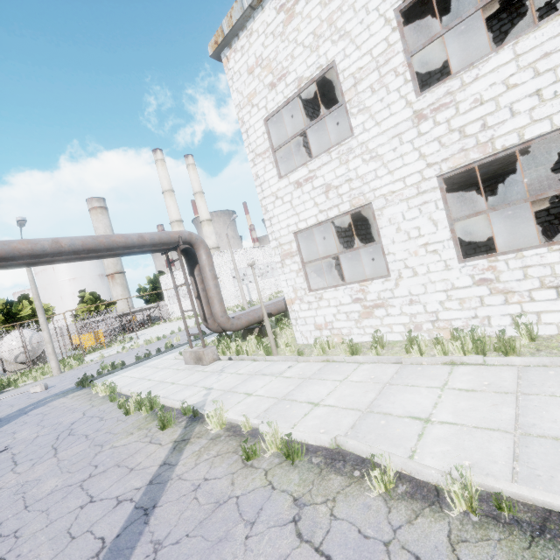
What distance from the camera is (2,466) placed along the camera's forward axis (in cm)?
642

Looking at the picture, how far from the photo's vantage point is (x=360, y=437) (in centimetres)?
411

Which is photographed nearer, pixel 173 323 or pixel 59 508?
pixel 59 508

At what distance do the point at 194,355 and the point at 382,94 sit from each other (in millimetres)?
10582

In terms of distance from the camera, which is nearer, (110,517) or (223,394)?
(110,517)

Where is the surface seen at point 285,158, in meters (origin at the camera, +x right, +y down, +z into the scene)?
(0.23, -4.97, 11.48)

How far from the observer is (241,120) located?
33.4 ft

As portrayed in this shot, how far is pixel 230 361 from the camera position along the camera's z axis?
10.4 metres

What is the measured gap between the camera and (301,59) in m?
8.23

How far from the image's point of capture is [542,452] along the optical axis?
3045 mm

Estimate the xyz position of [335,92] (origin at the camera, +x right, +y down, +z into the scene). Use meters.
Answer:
(2.88, -9.71, 14.49)

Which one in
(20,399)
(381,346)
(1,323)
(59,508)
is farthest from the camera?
(1,323)

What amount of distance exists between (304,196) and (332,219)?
1252 mm

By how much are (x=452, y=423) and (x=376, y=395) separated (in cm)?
142

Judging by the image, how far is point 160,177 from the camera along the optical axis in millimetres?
55062

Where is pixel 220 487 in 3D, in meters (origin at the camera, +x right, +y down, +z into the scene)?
(-0.82, 2.84, 3.83)

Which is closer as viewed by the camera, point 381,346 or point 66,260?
point 381,346

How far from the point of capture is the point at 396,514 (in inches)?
110

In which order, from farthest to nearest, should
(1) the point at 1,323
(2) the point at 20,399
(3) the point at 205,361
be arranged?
(1) the point at 1,323, (2) the point at 20,399, (3) the point at 205,361

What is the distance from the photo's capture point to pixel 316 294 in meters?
9.41

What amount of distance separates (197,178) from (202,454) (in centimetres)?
6322

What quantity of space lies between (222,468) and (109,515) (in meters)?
1.58

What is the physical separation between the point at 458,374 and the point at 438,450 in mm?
2187
